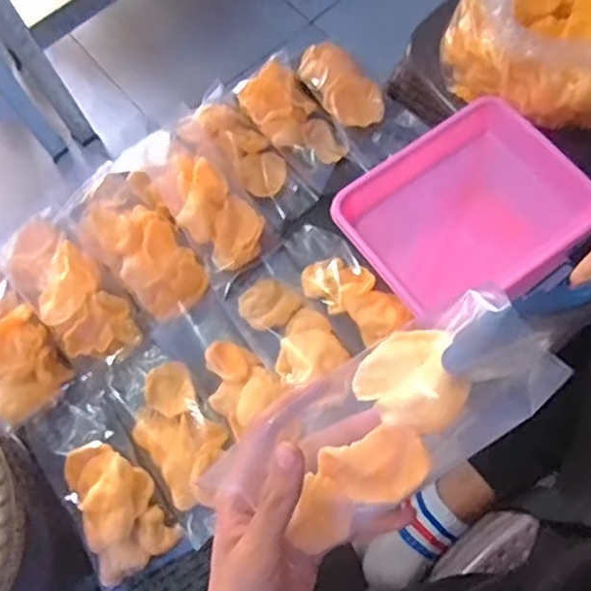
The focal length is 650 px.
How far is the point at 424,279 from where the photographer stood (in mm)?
668

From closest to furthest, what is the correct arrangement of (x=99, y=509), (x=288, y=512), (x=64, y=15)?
(x=288, y=512) → (x=99, y=509) → (x=64, y=15)

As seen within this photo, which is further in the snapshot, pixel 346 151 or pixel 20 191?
pixel 20 191

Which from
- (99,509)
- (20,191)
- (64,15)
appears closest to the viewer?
(99,509)

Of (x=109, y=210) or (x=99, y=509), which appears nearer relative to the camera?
(x=99, y=509)

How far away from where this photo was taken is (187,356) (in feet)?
2.226

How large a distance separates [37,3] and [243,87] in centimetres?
54.0

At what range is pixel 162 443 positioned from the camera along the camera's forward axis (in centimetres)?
63.5

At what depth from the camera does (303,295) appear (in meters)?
0.679

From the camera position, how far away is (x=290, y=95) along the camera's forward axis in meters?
0.738

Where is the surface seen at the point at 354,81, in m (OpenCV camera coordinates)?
(0.068, -0.247, 0.745)

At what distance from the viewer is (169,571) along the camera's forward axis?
0.615 metres

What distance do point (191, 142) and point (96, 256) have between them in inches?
6.83

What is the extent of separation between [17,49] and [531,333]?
1.054 m

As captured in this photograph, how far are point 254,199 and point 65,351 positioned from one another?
0.259 m

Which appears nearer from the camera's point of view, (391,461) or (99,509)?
(391,461)

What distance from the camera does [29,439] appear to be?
0.647 m

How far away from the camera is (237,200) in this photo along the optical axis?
0.691 metres

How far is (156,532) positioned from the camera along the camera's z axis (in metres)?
0.607

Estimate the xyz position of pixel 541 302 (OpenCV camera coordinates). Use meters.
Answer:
(0.130, 0.004, 0.344)

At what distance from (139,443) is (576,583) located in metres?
0.396

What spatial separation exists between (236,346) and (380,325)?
0.482ft

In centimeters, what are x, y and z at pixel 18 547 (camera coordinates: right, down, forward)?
(-23.9, 21.8, 56.2)
